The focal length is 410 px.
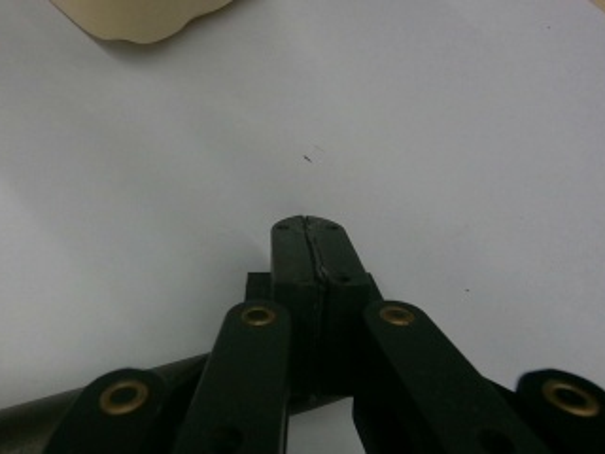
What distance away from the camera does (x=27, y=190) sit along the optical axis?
10.6 centimetres

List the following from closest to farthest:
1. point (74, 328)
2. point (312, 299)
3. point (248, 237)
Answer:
point (312, 299), point (74, 328), point (248, 237)

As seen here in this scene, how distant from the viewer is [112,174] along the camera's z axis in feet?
0.374

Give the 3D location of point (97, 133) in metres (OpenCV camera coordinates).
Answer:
(-0.061, -0.028, 0.117)

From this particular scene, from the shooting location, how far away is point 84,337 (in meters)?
0.098

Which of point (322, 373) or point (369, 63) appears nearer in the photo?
point (322, 373)

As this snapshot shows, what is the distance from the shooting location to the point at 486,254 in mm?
140

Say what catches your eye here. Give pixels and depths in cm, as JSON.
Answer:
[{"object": "handle", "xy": [12, 426], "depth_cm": 6.7}]

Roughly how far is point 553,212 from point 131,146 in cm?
14.6

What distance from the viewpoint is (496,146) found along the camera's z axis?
15.7cm

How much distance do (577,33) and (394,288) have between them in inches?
6.20

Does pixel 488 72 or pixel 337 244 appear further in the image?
pixel 488 72

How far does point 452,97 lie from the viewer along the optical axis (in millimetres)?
160

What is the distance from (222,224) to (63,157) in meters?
0.049

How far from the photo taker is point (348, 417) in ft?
0.336

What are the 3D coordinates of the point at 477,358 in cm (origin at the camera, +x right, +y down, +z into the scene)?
(5.2, 3.9, 12.6)

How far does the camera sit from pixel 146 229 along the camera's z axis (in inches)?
4.39

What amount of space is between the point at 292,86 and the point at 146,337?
0.094 m
